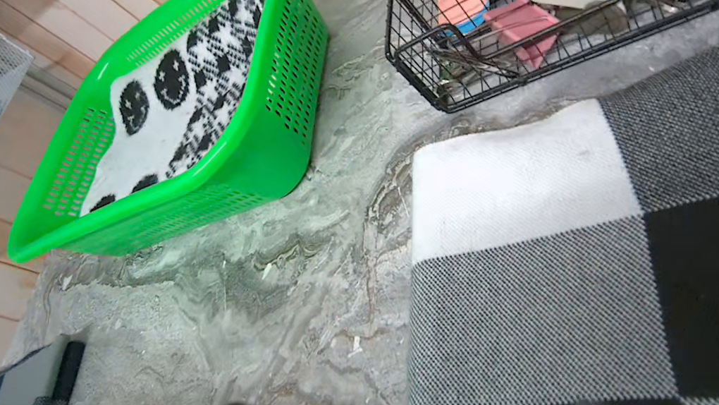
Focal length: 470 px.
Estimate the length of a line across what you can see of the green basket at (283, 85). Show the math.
True size ≈ 36.7 cm
Opposite edges: (13, 258), (324, 24)
Size in the image = √((324 − 13)² + (258 − 24)²) = 389 px
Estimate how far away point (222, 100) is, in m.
0.456
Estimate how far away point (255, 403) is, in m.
0.342
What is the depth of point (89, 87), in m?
0.594
